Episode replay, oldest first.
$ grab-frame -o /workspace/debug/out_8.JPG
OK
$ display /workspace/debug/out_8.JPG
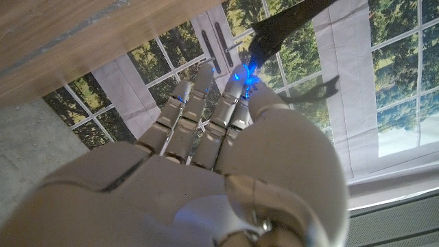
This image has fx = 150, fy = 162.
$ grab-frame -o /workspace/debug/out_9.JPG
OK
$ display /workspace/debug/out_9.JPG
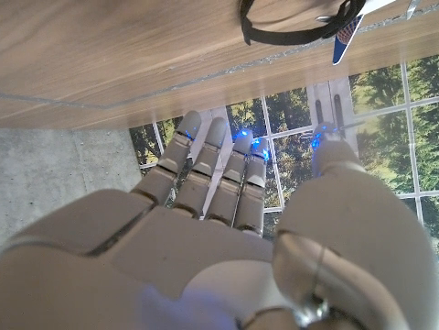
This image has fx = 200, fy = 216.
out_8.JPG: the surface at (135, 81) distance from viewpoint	52.9 cm
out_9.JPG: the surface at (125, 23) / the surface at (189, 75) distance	13.9 cm
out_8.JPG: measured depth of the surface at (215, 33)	46.5 cm
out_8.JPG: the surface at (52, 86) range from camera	47.4 cm
